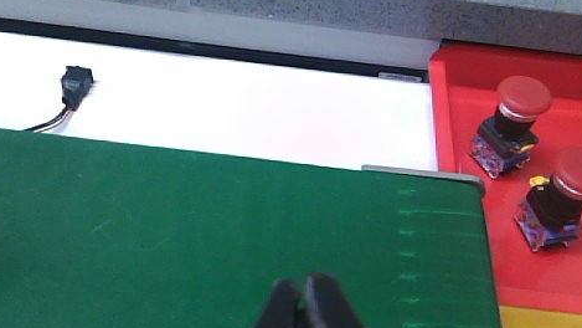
Input: To put the red button near (526, 97) at the image centre by turning the camera, should the camera turn left or right?
(1) right
(2) left
Output: 1
Input: Which edge of the red button near (526, 97), left or right as the camera sees it, should a person grab to hold it at the end nearest the gripper?
(1) right
(2) left
Output: 2
